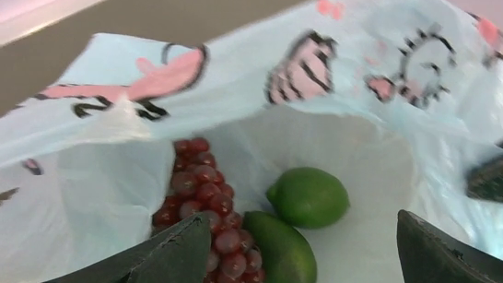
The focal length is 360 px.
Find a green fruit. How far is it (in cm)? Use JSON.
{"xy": [289, 264], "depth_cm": 32.1}
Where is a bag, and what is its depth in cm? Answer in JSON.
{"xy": [373, 84], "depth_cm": 18.5}
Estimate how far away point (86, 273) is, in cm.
8.6
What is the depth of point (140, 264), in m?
0.091
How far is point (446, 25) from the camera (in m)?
0.177
